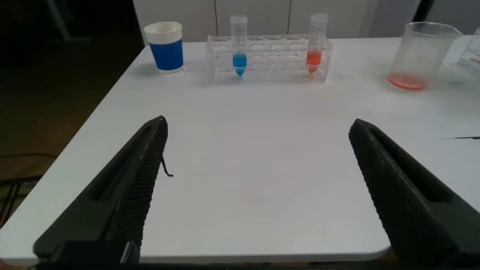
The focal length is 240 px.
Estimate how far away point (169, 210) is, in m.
0.280
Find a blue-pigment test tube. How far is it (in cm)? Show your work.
Pixel: (238, 19)
Opposite edges: (238, 15), (238, 75)
Apparent span = 75 - 15 = 60 px
True span ≈ 10.9 cm
Depth = focal length · true span / apparent span = 240 · 10.9 / 60 = 43.6 cm
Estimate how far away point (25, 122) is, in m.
1.694
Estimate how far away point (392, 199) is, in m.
0.082
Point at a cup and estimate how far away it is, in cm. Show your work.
Pixel: (167, 47)
Opposite edges: (162, 22), (163, 72)
Apparent span = √((163 - 162)² + (72 - 22)²) = 50 px
True span ≈ 10.7 cm
Depth = focal length · true span / apparent span = 240 · 10.7 / 50 = 51.4 cm
